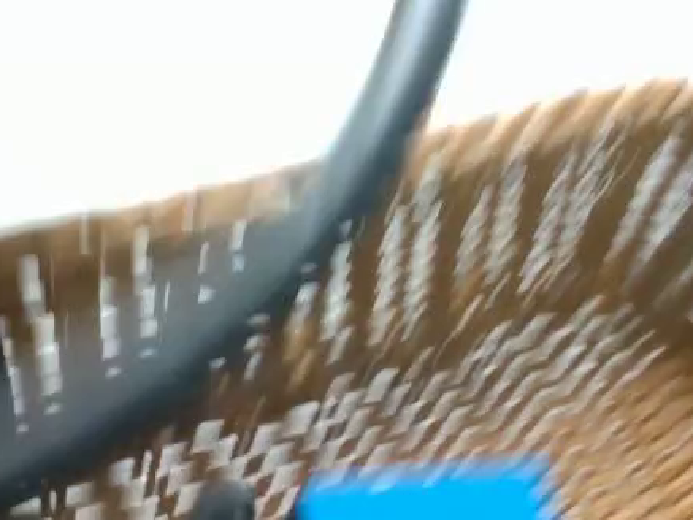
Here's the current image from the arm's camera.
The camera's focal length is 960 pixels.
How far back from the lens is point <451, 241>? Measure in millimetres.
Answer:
Around 354 millimetres.
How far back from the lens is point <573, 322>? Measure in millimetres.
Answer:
Around 422 millimetres.
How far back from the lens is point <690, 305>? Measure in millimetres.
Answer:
Around 418 millimetres.
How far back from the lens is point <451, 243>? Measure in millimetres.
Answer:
Around 355 millimetres.
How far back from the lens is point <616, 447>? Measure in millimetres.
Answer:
Around 387 millimetres.
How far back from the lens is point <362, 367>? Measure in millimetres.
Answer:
Around 374 millimetres.
